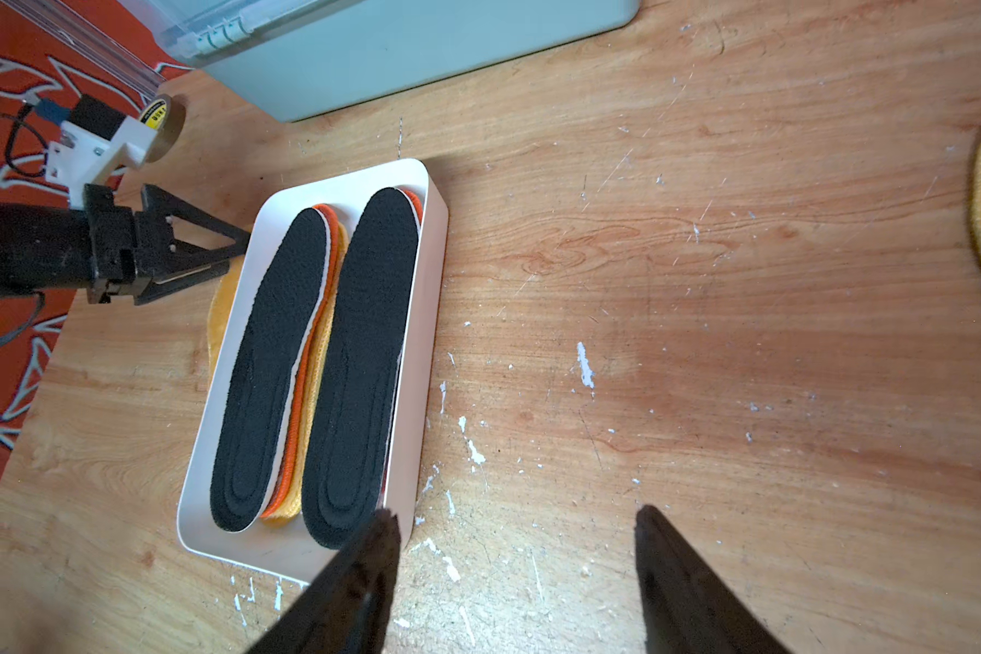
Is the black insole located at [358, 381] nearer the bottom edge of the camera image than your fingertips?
no
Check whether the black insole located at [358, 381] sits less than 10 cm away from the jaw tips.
no
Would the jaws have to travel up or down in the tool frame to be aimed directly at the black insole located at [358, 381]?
down
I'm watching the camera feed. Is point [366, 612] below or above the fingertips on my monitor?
below
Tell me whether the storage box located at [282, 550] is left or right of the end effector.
left
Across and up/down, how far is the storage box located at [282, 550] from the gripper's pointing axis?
left: 161 mm, down: 160 mm
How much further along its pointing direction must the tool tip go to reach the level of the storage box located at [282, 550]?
approx. 96 mm
